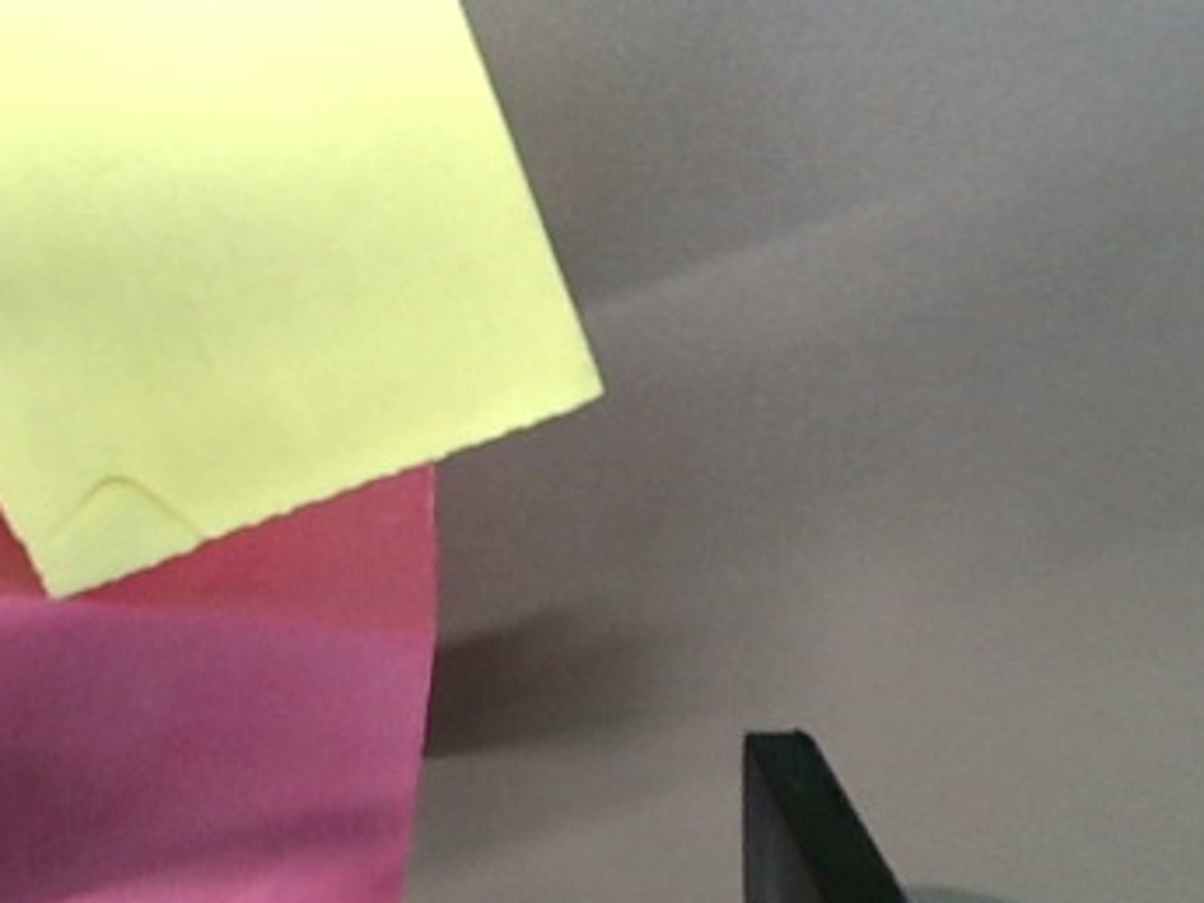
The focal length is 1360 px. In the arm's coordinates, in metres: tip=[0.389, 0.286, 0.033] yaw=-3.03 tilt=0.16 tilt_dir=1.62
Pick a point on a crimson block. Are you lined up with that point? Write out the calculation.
Crimson block: at (152, 799)
Where the gripper would land: (348, 754)
Offset right in the image ~ -0.020 m
Offset up in the image ~ 0.009 m (measured parallel to the ground, though from here the point appears below the landing spot)
Image right, in the arm's axes = (cos(yaw), sin(yaw)) = (cos(-3.03), sin(-3.03)) = (-0.994, -0.111)
Image up, in the arm's axes = (-sin(yaw), cos(yaw)) = (0.111, -0.994)
Move = offset right * image right + offset up * image up = -0.020 * (-0.994, -0.111) + 0.009 * (0.111, -0.994) = (0.021, -0.007) m
New position = tip + move = (0.389, 0.286) + (0.021, -0.007) = (0.410, 0.279) m
Length of the move = sqrt(0.021**2 + (-0.007)**2) = 0.022 m
Lined up (within 0.02 m)? 0.022 >= 0.02, so no
